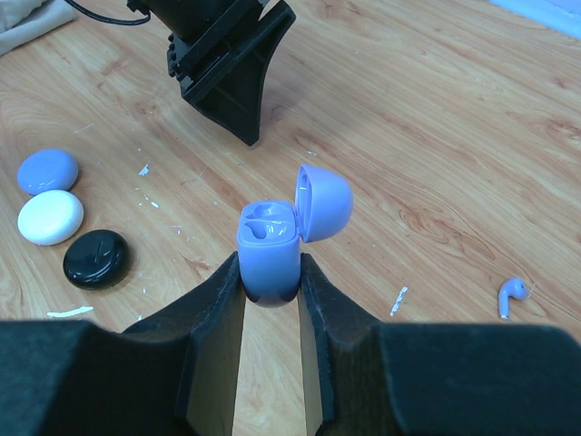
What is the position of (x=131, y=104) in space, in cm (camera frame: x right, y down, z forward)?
(-16.9, -12.0, 37.9)

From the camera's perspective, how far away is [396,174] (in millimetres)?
325

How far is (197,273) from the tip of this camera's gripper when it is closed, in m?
0.149

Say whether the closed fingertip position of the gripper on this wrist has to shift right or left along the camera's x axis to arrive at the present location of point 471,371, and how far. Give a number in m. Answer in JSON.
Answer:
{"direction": "right", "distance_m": 0.023}

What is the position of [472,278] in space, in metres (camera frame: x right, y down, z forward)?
(0.144, 0.049, 0.274)

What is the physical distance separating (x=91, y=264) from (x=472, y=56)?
1.476 feet

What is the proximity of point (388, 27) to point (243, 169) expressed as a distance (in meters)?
0.277

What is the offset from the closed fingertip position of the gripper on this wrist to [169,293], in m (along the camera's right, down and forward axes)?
(-0.085, 0.041, 0.123)

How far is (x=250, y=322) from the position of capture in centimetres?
26.1

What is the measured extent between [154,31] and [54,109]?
161mm

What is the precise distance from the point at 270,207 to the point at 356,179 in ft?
0.709

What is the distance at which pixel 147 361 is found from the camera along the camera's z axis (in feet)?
0.151

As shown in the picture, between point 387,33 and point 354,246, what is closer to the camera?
point 354,246

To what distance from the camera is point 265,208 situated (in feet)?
0.399

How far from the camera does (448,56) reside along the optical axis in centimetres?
40.9

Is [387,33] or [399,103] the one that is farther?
[387,33]

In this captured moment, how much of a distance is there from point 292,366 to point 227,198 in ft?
0.496

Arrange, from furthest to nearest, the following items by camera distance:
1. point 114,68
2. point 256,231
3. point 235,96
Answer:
point 114,68
point 235,96
point 256,231

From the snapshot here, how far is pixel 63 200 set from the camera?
0.296m

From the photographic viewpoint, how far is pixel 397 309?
263 millimetres

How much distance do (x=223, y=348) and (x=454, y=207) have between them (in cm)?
27.1

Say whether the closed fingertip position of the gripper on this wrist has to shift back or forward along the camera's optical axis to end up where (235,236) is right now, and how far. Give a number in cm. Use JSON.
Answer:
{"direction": "forward", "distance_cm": 14.9}

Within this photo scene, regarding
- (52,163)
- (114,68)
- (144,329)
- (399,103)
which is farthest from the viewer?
(114,68)

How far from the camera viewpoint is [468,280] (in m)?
0.273

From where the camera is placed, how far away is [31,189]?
0.305 meters

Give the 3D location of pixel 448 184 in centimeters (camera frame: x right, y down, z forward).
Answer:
(14.5, -2.8, 31.8)

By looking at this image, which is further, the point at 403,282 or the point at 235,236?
the point at 235,236
